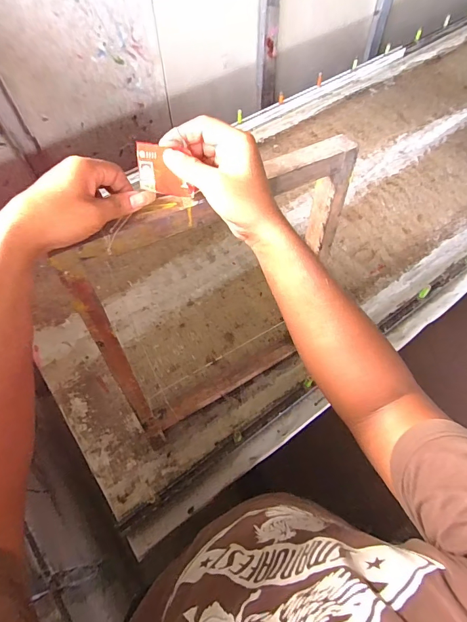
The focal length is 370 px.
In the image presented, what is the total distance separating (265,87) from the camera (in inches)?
61.72

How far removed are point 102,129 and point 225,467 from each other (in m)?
1.263

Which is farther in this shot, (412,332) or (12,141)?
(12,141)

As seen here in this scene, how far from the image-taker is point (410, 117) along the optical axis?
1.248 m

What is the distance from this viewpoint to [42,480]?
1.036 m

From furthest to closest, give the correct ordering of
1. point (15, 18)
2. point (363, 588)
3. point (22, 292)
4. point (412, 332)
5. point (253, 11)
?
1. point (253, 11)
2. point (15, 18)
3. point (412, 332)
4. point (22, 292)
5. point (363, 588)

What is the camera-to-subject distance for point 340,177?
0.504m

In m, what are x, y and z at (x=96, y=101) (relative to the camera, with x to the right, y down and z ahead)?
(-0.472, -0.720, 1.276)

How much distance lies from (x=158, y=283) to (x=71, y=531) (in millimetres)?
722

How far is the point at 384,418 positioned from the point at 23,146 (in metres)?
1.345

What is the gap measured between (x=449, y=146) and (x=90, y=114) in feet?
3.934

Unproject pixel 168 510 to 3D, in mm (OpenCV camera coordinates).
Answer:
(-123, 379, 706)

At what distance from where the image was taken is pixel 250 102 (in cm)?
158.1

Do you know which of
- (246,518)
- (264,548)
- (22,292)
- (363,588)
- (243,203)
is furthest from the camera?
(246,518)

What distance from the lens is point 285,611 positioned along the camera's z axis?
29.2 centimetres

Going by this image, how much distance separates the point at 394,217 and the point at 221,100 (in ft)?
2.992

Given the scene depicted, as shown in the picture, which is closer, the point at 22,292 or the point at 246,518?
the point at 22,292

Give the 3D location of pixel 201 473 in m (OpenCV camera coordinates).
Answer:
(-0.061, 0.312, 0.714)

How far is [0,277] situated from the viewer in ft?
0.999

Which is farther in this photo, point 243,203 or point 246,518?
point 246,518

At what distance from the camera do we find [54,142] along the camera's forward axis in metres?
1.275

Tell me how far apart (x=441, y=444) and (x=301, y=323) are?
0.170 m

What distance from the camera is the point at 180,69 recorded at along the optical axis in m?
1.355
